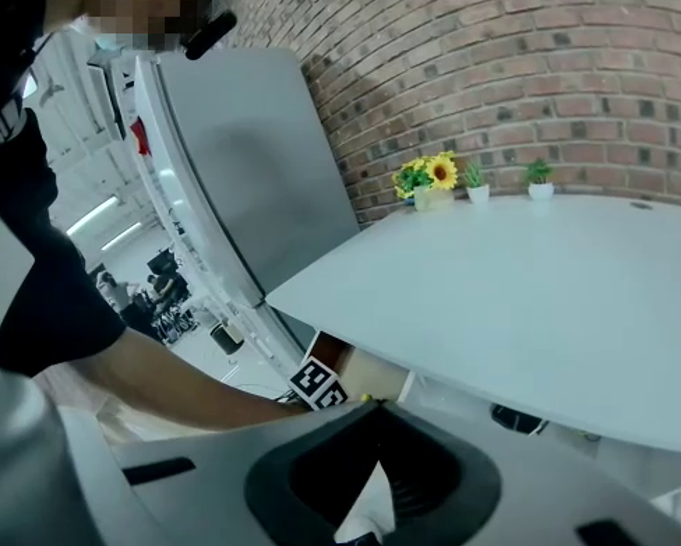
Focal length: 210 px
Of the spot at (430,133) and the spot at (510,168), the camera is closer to the spot at (510,168).
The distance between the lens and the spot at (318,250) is 30.3 inches.
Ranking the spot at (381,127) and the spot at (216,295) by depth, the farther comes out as the spot at (216,295).
